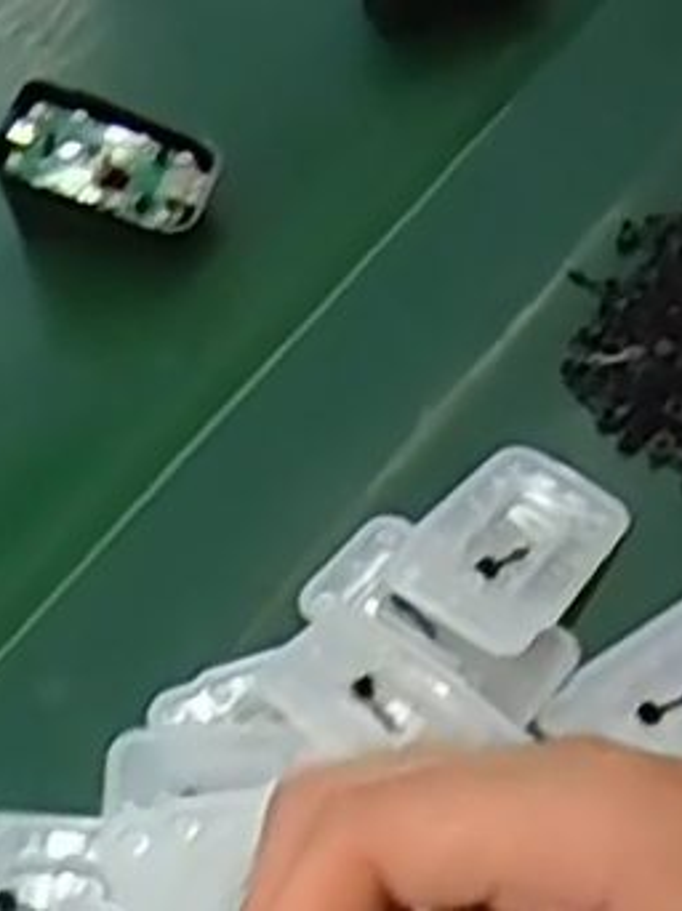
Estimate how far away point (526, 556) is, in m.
0.460
